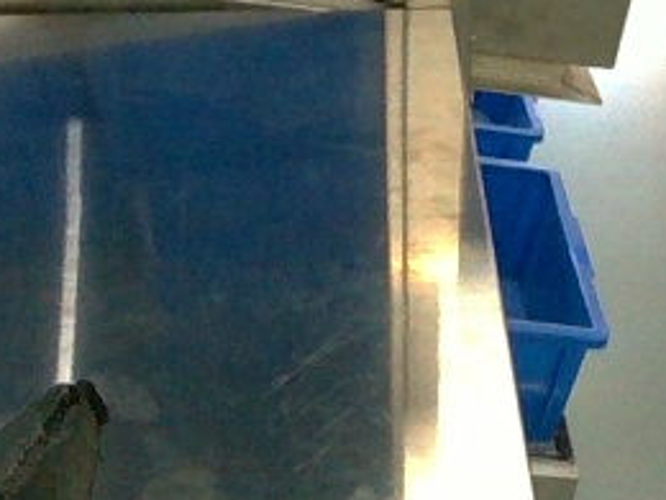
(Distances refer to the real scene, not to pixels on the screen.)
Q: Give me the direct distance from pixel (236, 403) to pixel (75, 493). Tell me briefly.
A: It's about 0.316 m.
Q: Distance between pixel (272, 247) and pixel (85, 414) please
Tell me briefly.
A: I get 0.396 m.
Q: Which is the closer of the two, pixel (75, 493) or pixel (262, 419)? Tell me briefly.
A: Pixel (75, 493) is nearer the lens.
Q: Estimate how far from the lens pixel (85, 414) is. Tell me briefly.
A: It's about 0.108 m away.
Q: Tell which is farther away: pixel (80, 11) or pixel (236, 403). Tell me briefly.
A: The more distant is pixel (80, 11).
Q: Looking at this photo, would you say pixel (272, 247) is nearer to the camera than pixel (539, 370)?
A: Yes.
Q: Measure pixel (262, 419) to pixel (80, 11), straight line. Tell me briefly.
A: My estimate is 0.471 m.
